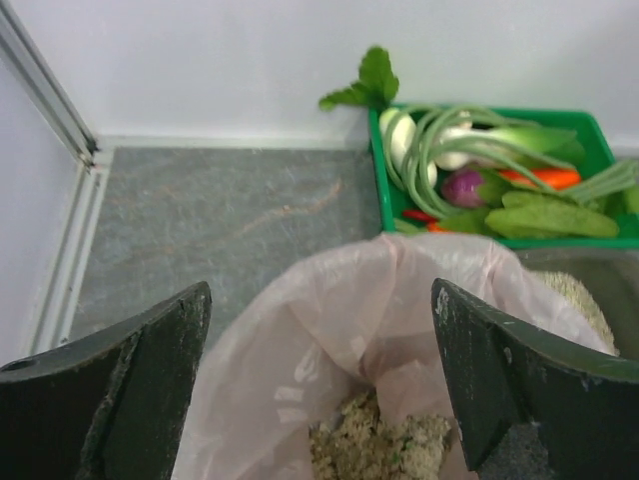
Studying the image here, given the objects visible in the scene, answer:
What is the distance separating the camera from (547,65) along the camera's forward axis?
55.0 centimetres

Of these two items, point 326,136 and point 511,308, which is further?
point 326,136

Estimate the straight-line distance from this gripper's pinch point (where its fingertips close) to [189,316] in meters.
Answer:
0.048

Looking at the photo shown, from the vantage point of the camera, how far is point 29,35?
1.545ft

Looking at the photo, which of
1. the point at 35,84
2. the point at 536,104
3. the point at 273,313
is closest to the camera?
the point at 273,313

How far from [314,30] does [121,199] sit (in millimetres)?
349

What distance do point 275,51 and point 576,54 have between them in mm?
415

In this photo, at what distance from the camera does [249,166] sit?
1.957 feet

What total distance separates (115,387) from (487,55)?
23.47 inches

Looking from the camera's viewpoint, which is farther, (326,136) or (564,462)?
(326,136)

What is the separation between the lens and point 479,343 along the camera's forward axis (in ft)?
0.342

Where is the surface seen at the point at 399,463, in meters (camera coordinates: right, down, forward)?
(0.076, 0.228, 0.399)

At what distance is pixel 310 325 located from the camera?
254 mm

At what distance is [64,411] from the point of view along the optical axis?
0.218 feet

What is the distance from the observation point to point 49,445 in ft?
0.208

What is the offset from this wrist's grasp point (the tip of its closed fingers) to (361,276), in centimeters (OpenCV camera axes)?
(2.4, 0.2, 9.0)

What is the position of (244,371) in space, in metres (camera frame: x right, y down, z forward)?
(-0.048, 0.077, 0.231)

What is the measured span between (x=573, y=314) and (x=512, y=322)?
0.157 meters

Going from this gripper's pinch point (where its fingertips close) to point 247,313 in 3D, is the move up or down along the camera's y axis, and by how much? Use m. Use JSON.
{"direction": "down", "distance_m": 0.021}

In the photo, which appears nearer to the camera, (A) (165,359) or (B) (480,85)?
(A) (165,359)

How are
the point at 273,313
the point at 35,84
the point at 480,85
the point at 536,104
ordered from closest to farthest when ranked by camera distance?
the point at 273,313 → the point at 35,84 → the point at 480,85 → the point at 536,104

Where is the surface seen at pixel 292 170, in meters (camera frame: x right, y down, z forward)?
(-0.051, -0.107, 0.599)

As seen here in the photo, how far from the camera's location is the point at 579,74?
22.32 inches

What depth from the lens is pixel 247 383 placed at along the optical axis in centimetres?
23.9

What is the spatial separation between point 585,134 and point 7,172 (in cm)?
81.7

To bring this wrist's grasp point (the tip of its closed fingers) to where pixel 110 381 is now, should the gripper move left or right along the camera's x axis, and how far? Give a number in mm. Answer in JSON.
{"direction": "left", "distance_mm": 42}

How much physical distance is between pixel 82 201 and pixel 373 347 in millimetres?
490
